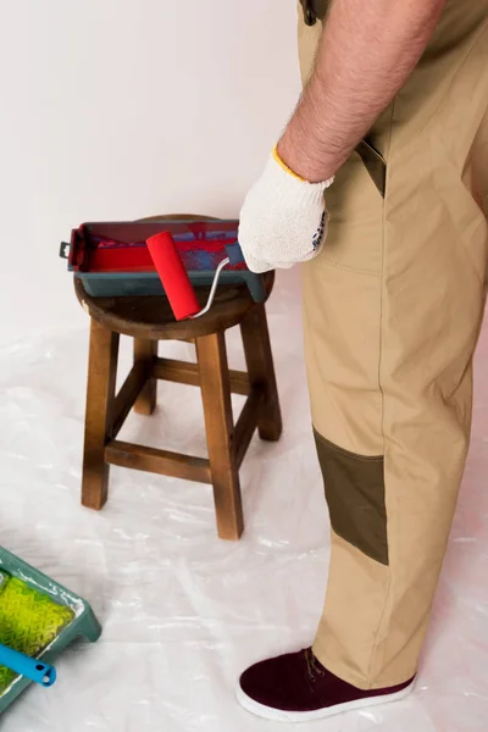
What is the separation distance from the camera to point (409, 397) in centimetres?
78

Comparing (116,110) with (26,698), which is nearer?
(26,698)

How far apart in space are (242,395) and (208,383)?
14.9 inches

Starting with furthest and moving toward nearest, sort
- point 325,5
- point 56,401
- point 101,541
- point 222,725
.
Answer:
point 56,401 > point 101,541 > point 222,725 > point 325,5

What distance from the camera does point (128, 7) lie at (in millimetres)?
1271

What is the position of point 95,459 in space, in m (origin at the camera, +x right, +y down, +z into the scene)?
(-0.25, 0.16, 1.26)

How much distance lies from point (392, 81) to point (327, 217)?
0.58 ft

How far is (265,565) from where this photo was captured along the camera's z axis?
123cm

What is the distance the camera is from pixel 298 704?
1029mm

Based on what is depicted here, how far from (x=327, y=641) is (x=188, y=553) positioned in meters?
0.32

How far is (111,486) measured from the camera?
137cm

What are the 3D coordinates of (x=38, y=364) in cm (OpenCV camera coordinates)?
(-45, 0, 161)

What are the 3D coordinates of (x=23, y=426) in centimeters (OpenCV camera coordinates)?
(-44, 12, 148)

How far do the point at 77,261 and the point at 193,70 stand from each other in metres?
0.50

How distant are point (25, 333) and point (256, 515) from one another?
2.31 ft

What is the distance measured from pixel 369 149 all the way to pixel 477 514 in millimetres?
826

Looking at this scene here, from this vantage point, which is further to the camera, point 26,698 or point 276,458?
point 276,458

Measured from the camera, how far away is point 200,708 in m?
1.04

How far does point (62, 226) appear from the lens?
1.53 m

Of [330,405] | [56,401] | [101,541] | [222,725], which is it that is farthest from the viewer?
[56,401]

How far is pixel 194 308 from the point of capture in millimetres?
973

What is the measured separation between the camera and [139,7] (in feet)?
4.18

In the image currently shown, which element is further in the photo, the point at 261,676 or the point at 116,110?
the point at 116,110
